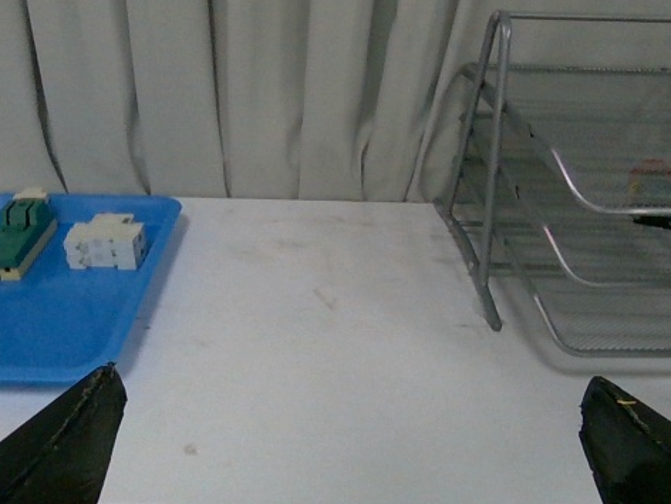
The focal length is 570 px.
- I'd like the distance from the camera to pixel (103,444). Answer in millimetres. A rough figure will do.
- 90 millimetres.
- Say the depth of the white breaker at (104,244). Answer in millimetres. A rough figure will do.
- 584 millimetres.
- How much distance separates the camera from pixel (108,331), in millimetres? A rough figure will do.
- 514 millimetres.
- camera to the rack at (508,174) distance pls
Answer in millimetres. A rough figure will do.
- 551 millimetres.
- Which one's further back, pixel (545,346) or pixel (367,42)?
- Pixel (367,42).
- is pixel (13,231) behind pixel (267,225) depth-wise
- No.
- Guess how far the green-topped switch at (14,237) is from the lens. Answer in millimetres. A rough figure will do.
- 590 millimetres.
